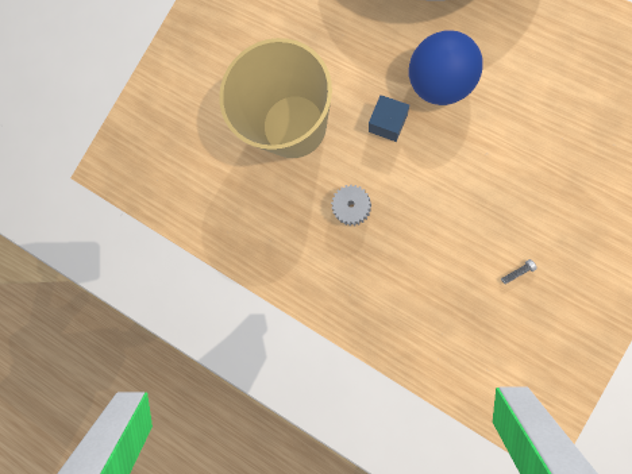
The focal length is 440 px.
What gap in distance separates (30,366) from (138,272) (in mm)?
438

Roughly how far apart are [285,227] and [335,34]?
0.18 metres

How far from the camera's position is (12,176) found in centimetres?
42.7

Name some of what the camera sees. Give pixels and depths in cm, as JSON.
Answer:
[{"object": "block", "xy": [388, 118], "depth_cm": 35.5}, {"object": "bolt", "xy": [520, 272], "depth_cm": 35.2}, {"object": "gear", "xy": [351, 197], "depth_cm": 35.8}, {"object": "ball", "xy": [446, 68], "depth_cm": 32.3}, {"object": "cup", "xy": [277, 97], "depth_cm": 38.5}]

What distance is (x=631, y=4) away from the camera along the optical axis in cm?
36.0

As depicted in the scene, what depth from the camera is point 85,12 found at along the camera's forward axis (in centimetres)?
42.9

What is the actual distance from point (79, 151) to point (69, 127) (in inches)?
1.09

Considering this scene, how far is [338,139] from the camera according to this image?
0.39 metres

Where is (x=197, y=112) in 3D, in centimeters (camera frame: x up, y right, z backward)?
(11.7, -11.1, -40.5)

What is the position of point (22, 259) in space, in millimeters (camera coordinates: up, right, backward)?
(-56, -743, -1101)

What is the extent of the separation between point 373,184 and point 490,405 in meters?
0.20

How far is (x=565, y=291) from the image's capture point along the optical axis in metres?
0.35

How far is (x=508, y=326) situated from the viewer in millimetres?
357

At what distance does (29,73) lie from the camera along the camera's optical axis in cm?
43.3

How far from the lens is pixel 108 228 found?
1.343 ft
